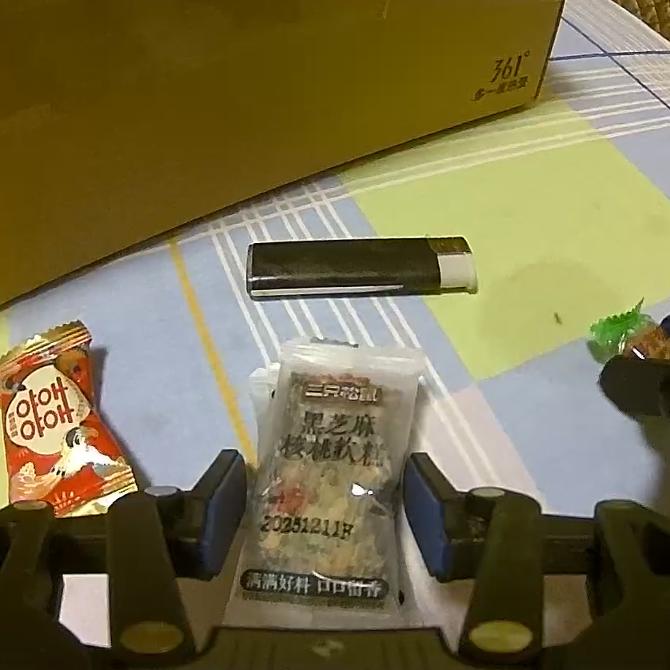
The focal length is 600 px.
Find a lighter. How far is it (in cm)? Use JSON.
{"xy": [361, 267], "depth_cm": 21.0}
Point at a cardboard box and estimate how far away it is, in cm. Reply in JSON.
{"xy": [152, 79], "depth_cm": 16.9}
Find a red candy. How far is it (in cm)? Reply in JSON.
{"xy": [56, 427], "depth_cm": 15.9}
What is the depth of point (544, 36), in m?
0.253
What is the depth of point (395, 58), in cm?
21.7
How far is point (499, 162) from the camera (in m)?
0.262
